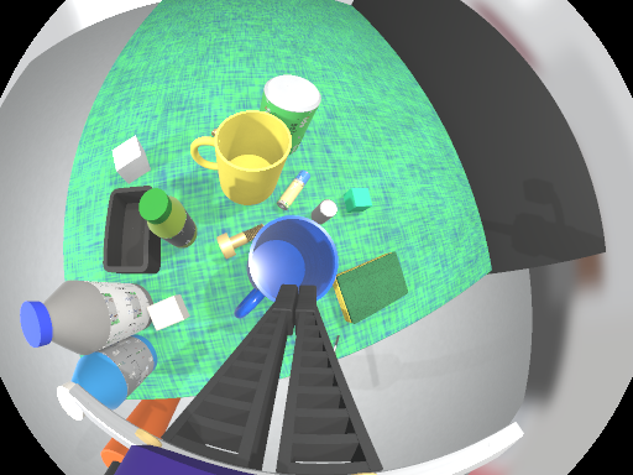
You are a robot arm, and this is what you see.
**Which is farther from the spot the photo was taken from, the mug near (288, 260) or the bottle near (167, 218)? Answer in a sentence.**
My answer is the mug.

**Guess how far the block near (168, 312) is from the lens. (in cm) Answer in a sentence.**
I'd estimate 19.6 centimeters.

**distance from camera to the bolt near (236, 240)? (in cm) Tell me briefly.**
Looks like 25.0 centimeters.

**How far off is the bottle near (167, 218) from the battery near (293, 189)? (in cm) Tell me briefly.**
17.4 centimeters

**The cylinder near (324, 212) — depth? (in cm) Tell me briefly.**
27.8 centimeters from the camera.

**How far does the camera sit from the battery near (293, 189)? (in cm) Tell me briefly.**
Roughly 29.4 centimeters from the viewpoint.

**the depth at the spot at (362, 218)? (in cm) Answer in a sentence.**
It's 34.4 centimeters away.

